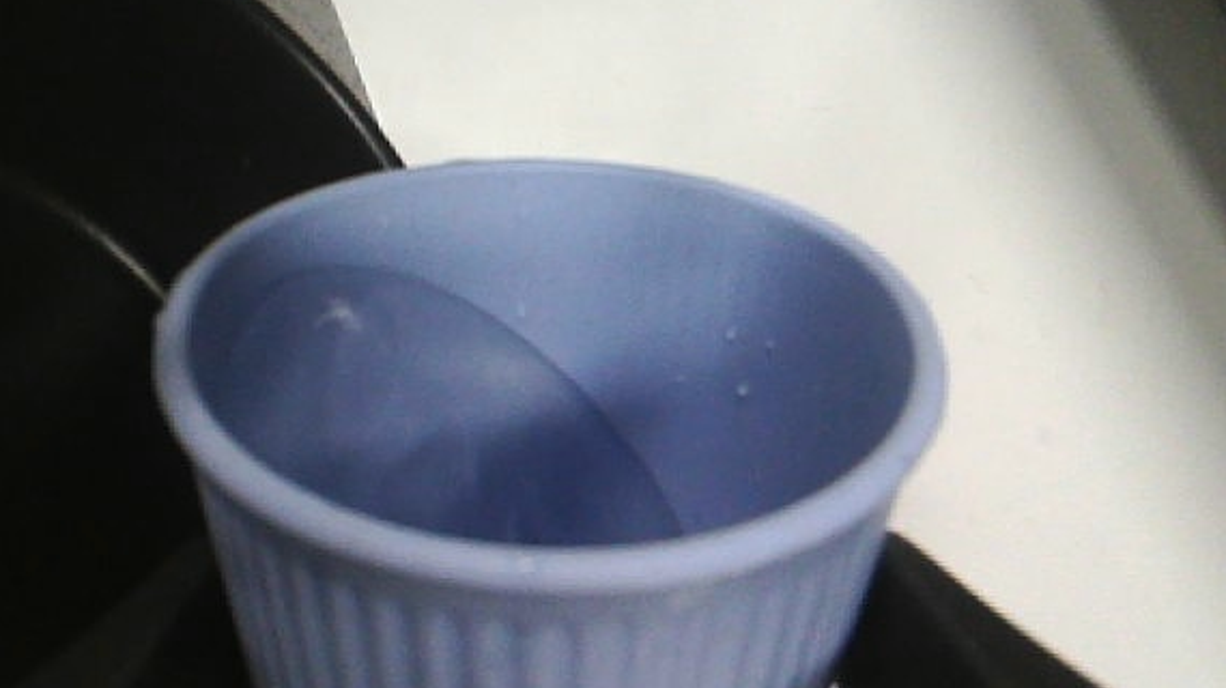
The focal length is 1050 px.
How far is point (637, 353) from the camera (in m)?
0.167
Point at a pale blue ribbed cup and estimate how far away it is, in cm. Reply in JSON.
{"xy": [549, 508], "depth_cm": 16.4}
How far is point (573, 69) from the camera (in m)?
0.447
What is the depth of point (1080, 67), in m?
0.341
